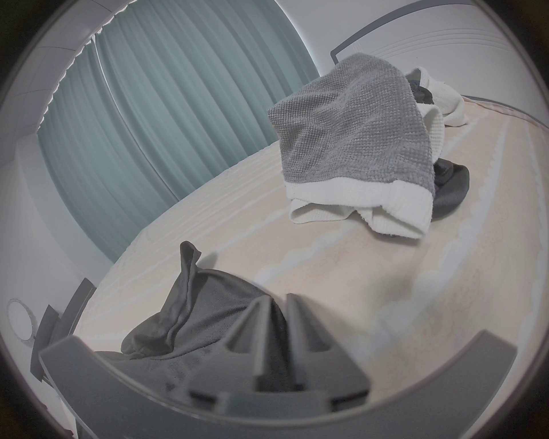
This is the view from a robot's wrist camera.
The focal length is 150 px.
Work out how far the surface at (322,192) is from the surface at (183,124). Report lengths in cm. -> I get 140.9 cm.
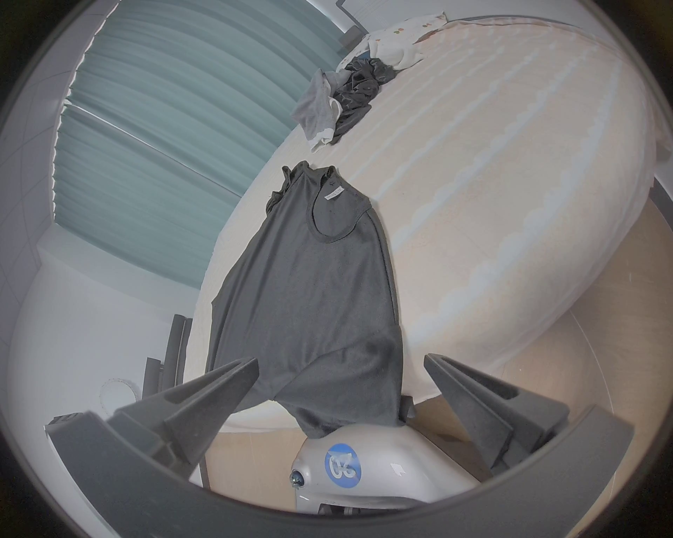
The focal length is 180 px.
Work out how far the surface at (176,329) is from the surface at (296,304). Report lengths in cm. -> I get 260.5 cm.
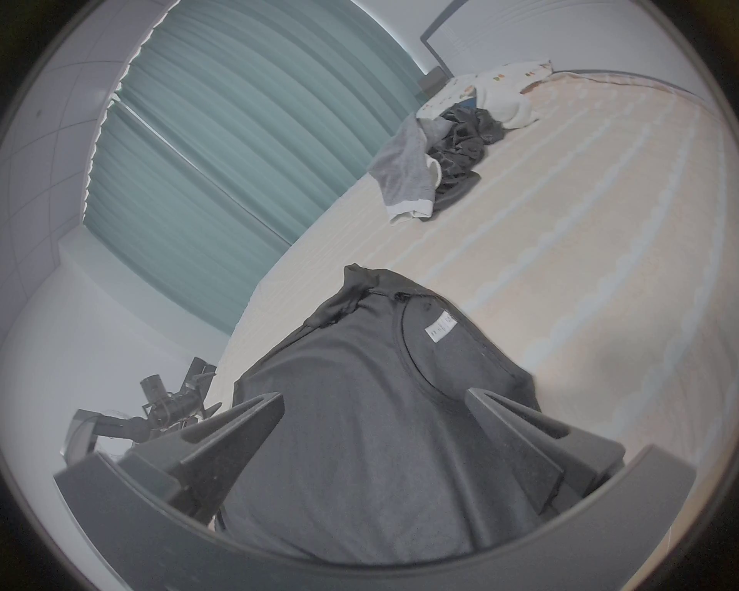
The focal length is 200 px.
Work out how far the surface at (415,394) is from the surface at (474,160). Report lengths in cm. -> I get 41.9 cm.
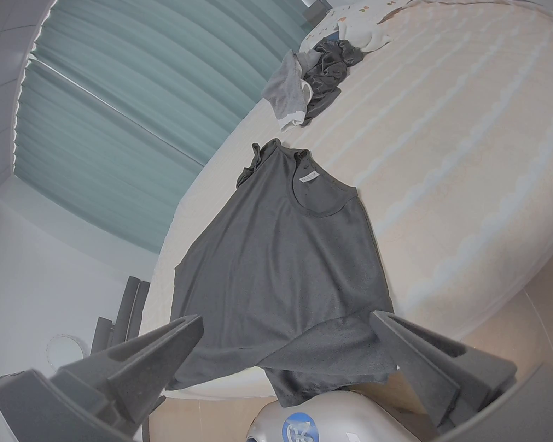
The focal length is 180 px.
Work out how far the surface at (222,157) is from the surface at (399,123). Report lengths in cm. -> I get 98.5 cm.
